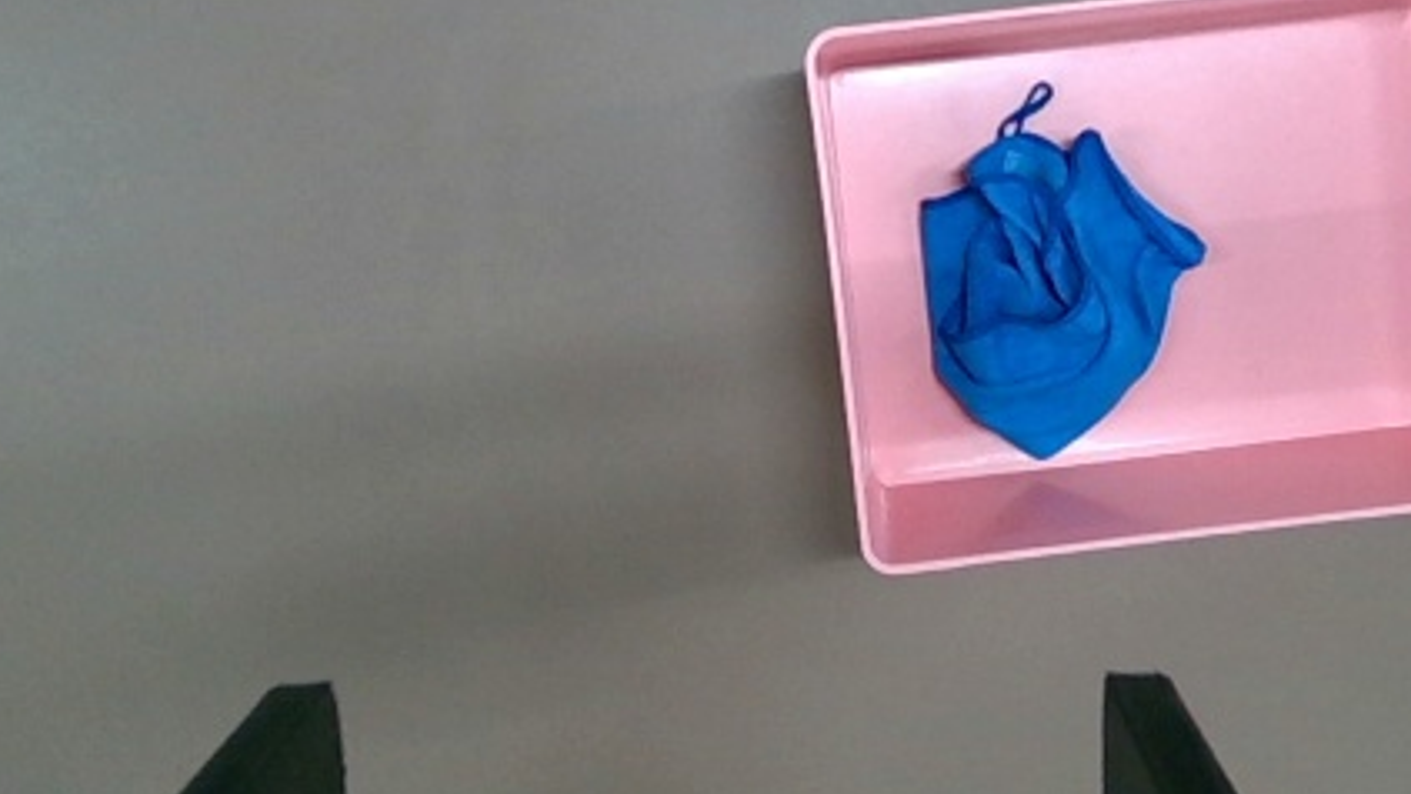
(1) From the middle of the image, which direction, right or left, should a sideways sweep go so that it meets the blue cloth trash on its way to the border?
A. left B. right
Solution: B
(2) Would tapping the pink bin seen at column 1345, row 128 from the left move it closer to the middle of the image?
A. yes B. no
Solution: B
